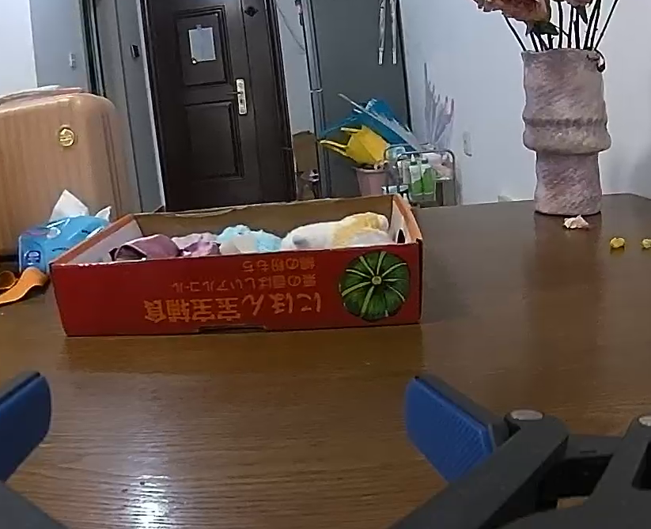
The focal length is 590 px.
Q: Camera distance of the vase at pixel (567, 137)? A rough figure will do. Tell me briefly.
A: The vase at pixel (567, 137) is at a depth of 77 centimetres.
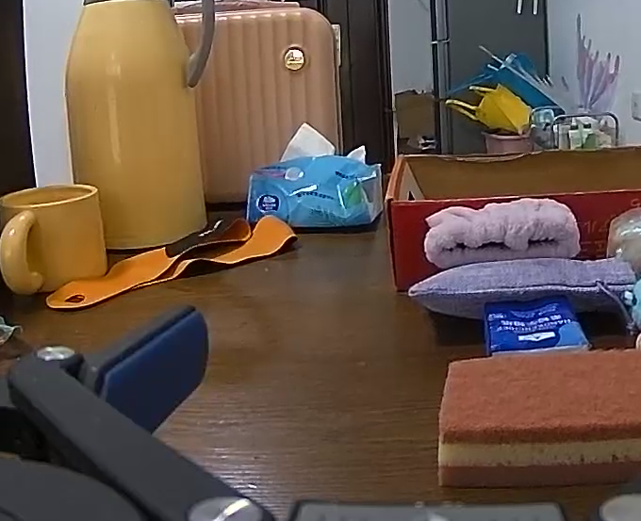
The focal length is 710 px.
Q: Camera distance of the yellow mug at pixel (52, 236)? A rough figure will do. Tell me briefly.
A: The yellow mug at pixel (52, 236) is at a depth of 56 centimetres.
